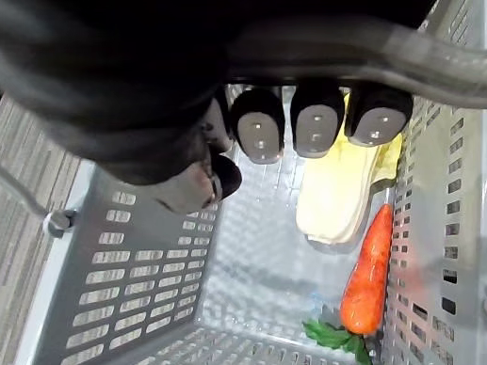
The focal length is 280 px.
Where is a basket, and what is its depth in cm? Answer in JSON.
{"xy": [152, 294], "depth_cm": 25.6}
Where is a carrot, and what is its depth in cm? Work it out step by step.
Pixel: (357, 312)
Opposite edges: (358, 333), (374, 218)
Span in pixels = √((374 − 358)² + (333 − 218)²) = 116 px
True span ≈ 13.0 cm
Distance = focal length × true span / span in pixels = 280 × 13.0 / 116 = 31.4 cm
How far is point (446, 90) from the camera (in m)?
0.064
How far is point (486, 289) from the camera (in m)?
0.116
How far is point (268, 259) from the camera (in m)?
0.357
